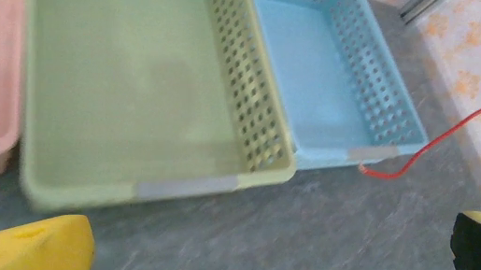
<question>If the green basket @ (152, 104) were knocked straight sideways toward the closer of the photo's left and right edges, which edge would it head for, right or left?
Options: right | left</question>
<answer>left</answer>
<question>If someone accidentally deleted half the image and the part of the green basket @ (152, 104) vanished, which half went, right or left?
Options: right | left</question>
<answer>left</answer>
